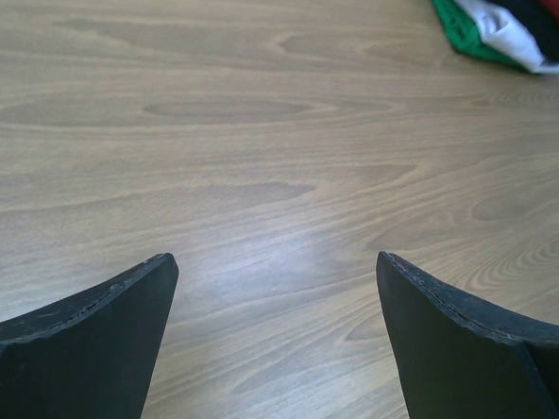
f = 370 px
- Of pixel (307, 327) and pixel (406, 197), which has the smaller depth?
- pixel (307, 327)
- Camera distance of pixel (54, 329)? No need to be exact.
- 0.08 m
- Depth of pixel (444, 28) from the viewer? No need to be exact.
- 0.51 m
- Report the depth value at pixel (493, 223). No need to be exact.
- 0.42 m
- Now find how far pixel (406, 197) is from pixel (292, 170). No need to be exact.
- 0.13 m
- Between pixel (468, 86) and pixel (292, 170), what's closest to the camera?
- pixel (292, 170)
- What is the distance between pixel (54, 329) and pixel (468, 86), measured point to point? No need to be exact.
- 0.55 m
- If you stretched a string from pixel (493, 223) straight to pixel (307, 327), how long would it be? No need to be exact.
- 0.27 m
